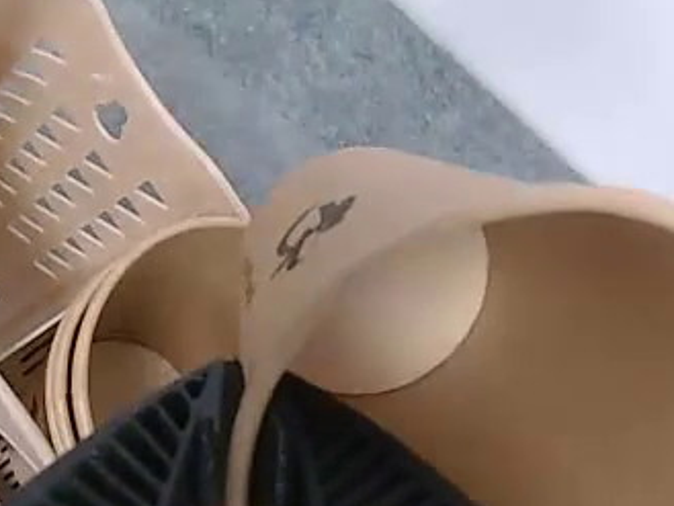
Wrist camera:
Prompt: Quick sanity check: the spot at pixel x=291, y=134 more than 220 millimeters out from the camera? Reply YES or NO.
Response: YES

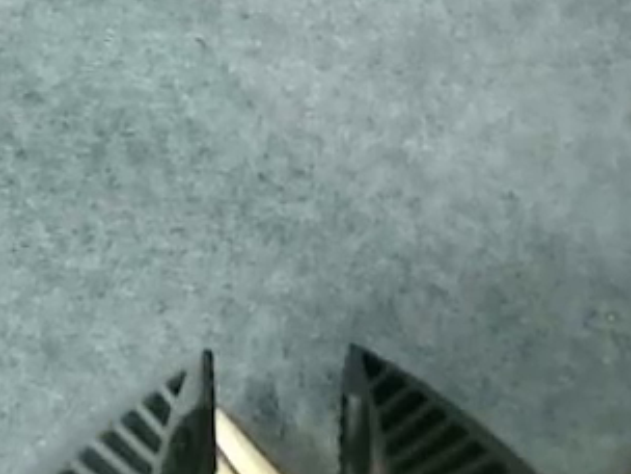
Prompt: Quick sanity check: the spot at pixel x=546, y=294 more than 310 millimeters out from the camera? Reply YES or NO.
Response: NO

